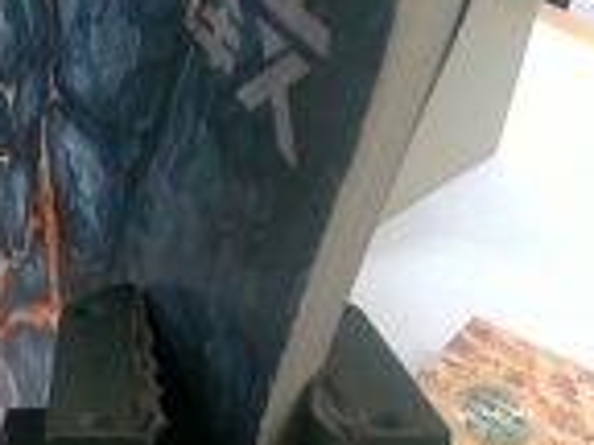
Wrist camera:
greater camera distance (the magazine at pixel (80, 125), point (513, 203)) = point (513, 203)
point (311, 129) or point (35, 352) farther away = point (35, 352)
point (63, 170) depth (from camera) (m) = 0.110
